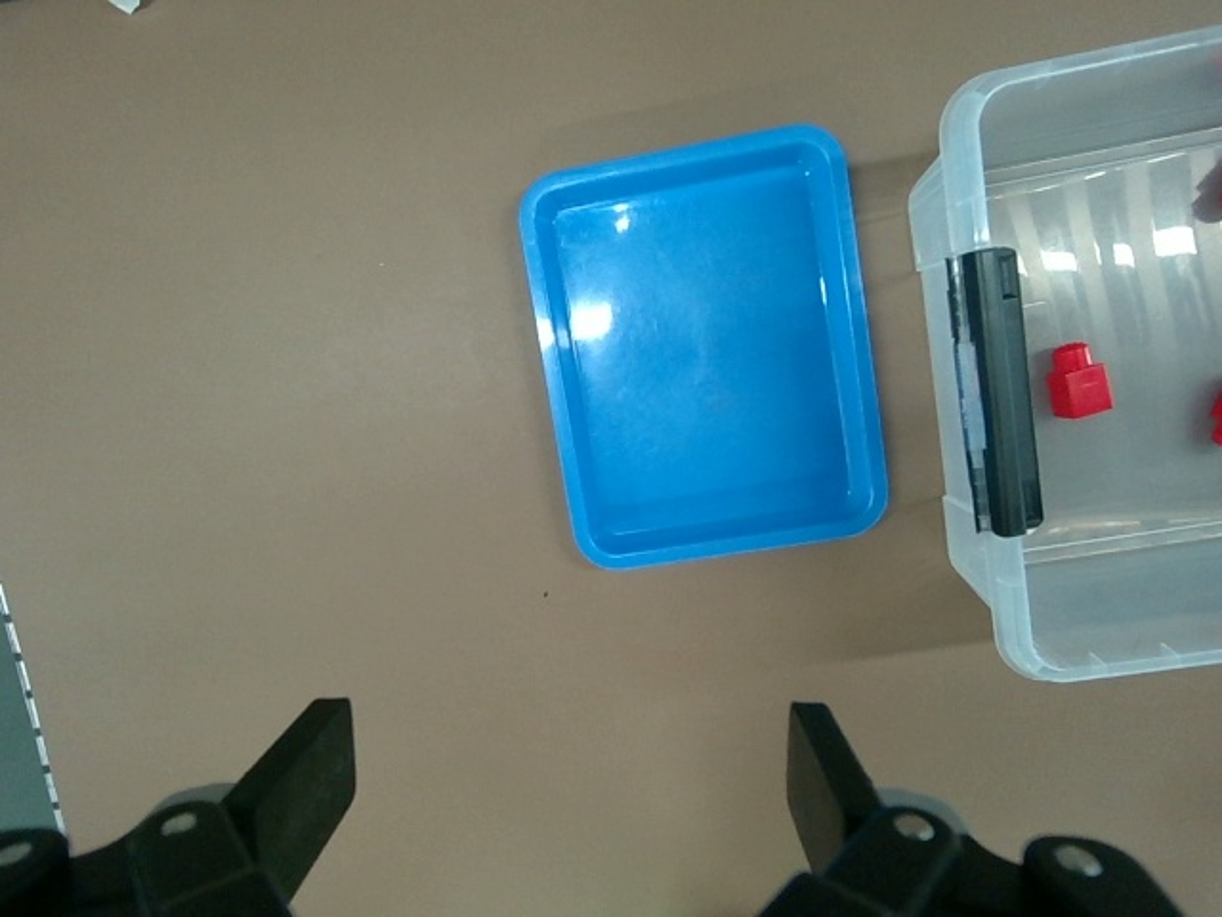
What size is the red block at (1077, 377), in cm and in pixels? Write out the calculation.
Physical span ≈ 5.9 cm
Edge pixels: (1071, 343), (1084, 416)
Apparent span = √((1084 - 1071)² + (416 - 343)²) = 74 px
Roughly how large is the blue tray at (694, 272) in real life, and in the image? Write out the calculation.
Physical span ≈ 33.0 cm
Edge pixels: (675, 152), (742, 551)
Apparent span = √((742 - 675)² + (551 - 152)²) = 405 px
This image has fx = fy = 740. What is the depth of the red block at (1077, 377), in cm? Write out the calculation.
Distance = focal length · physical span / apparent span = 740 · 5.9 / 74 = 59.0 cm
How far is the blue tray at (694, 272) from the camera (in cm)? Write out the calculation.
Distance = focal length · physical span / apparent span = 740 · 33.0 / 405 = 60.3 cm
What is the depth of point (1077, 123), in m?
0.513
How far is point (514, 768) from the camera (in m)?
0.697
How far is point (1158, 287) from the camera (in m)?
0.598
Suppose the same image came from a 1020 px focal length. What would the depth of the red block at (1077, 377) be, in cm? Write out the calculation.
Distance = focal length · physical span / apparent span = 1020 · 5.9 / 74 = 81.3 cm
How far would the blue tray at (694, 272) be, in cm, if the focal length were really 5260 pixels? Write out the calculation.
Distance = focal length · physical span / apparent span = 5260 · 33.0 / 405 = 428.6 cm
